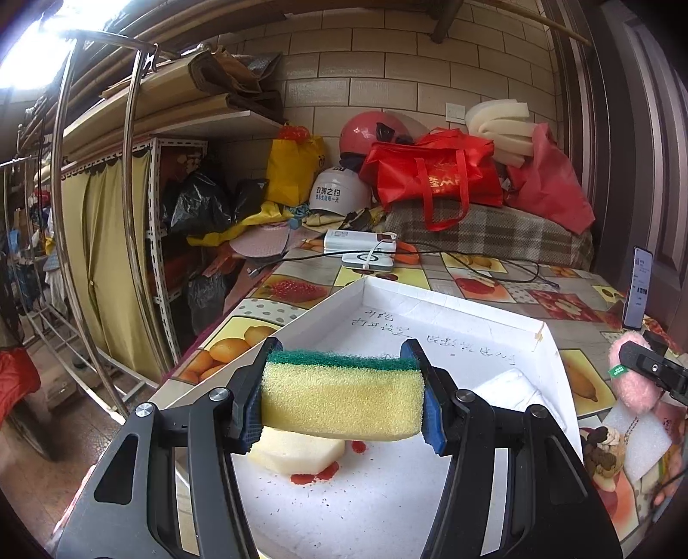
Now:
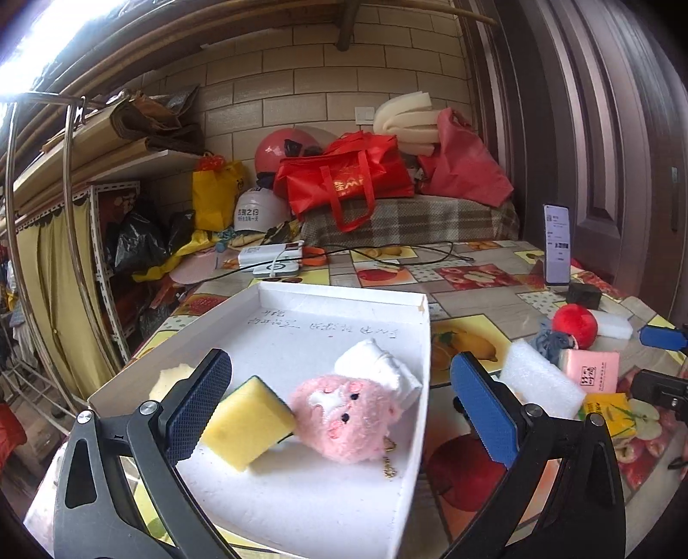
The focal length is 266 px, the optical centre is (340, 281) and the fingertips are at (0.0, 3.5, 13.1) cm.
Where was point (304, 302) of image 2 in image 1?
[416, 309]
